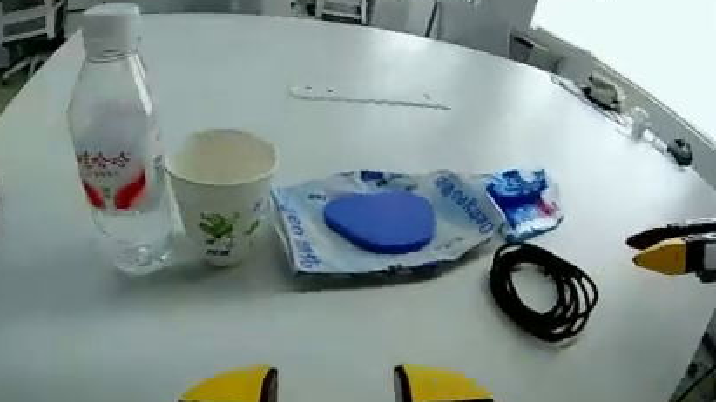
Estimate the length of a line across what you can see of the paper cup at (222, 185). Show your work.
Real size ≈ 9.6 cm
Edges: (222, 129), (222, 265)
Size in pixels = 265 - 129 = 136 px
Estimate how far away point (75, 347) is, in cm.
17.7
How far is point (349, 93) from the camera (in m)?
0.571
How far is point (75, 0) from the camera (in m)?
2.639
